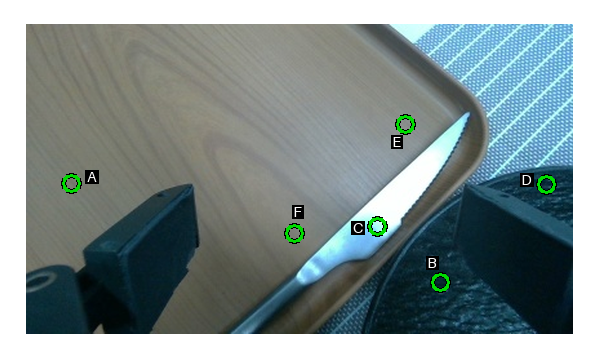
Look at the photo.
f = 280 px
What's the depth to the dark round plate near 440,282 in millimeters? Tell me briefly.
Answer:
The depth is 130 mm.
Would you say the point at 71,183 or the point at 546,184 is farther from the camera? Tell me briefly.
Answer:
The point at 71,183 is further away.
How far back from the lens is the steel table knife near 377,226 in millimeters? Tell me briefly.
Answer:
Looks like 147 mm.
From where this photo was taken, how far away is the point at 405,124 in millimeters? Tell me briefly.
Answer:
The depth is 162 mm.
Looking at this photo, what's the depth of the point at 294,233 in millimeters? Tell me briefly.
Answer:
About 152 mm from the camera.
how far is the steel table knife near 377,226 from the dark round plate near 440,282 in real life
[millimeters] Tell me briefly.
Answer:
Looks like 38 mm.
